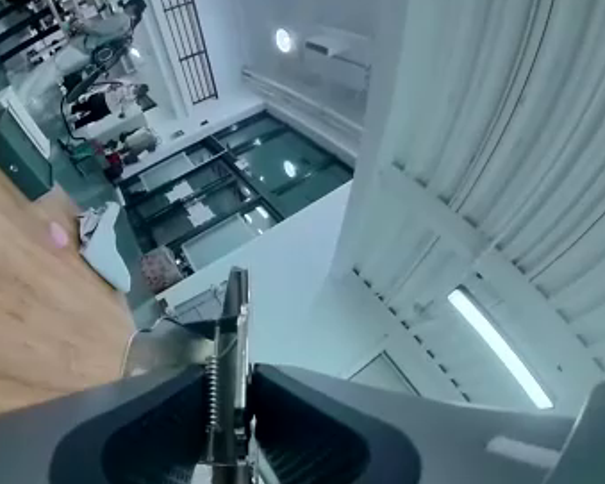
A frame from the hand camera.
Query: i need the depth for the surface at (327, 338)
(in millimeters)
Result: roughly 3349 millimeters
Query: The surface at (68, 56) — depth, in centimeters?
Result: roughly 140.7 centimeters
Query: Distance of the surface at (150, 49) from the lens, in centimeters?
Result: roughly 411.5 centimeters
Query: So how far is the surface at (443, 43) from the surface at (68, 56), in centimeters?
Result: roughly 276.3 centimeters
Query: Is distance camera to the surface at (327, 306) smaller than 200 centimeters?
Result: no
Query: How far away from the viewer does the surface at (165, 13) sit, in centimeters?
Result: roughly 377.6 centimeters
